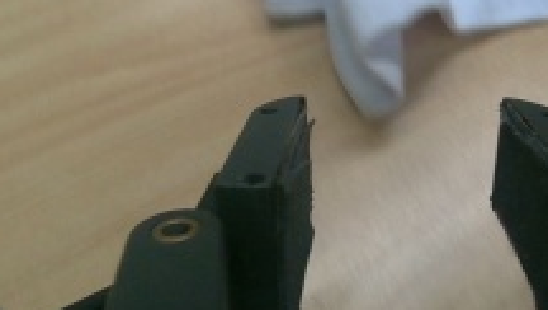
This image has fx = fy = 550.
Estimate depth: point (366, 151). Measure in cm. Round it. 17
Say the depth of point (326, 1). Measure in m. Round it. 0.19
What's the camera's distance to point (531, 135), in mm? 91
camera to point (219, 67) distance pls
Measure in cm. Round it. 19
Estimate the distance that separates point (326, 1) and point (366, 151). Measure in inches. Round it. 2
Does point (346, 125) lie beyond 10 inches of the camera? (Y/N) N
